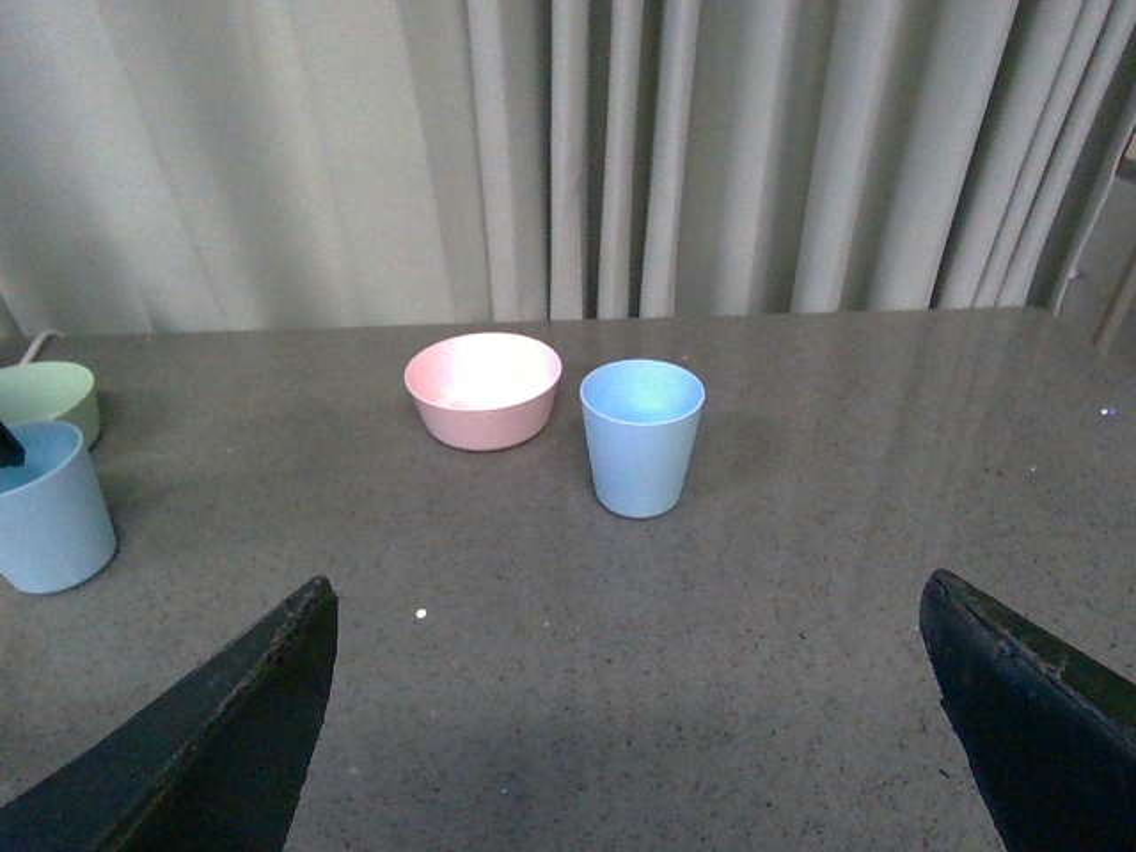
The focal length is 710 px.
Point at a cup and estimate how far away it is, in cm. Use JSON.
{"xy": [641, 403], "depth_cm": 47.0}
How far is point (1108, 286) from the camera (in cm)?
67.8
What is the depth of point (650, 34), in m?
0.569
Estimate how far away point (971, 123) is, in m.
0.591
